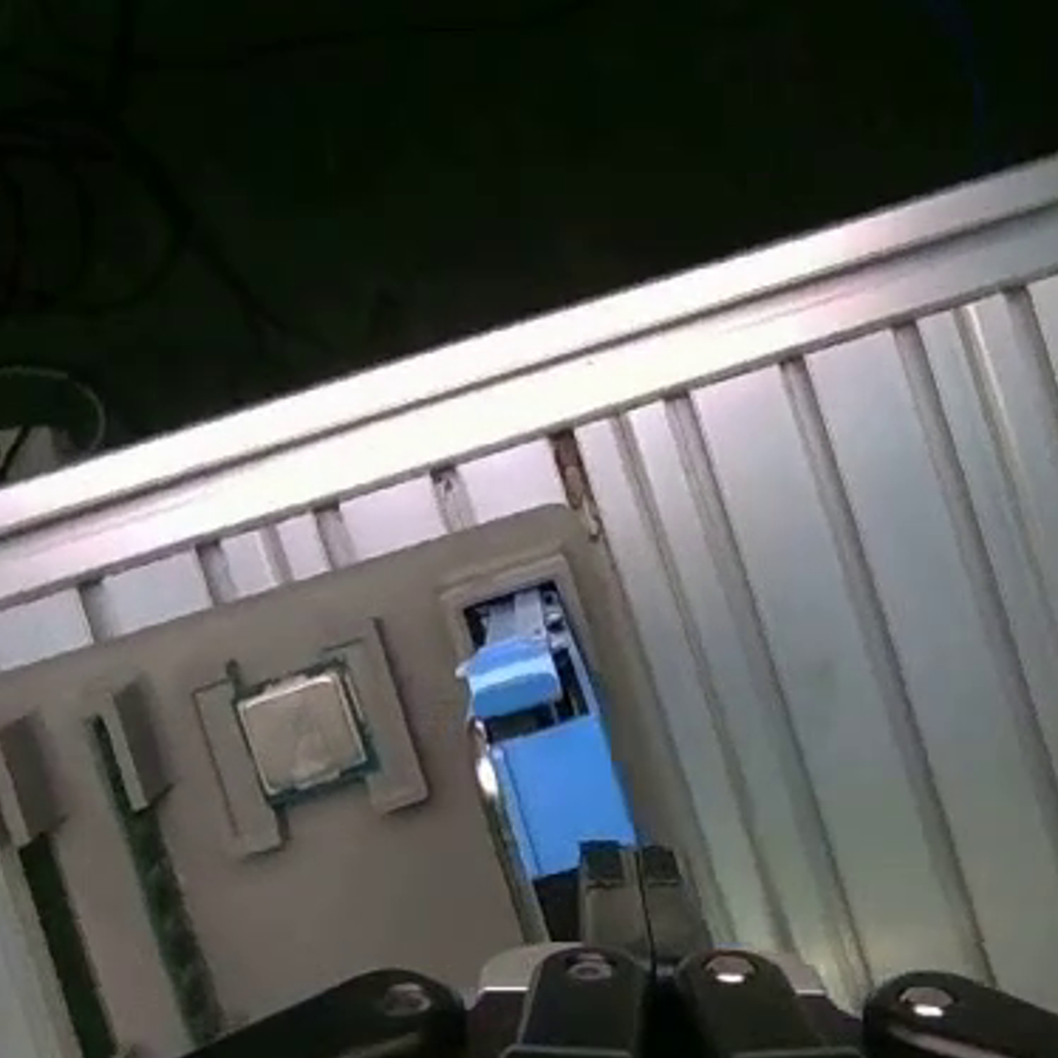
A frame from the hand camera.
Depth estimate for the square silver processor chip located at (304, 739), please.
A: 13.3 in
B: 60.2 in
C: 28.3 in
D: 128.0 in
=> A
I need the width of the square silver processor chip located at (304, 739).
A: 2.6 in
B: 0.7 in
C: 1.3 in
=> C
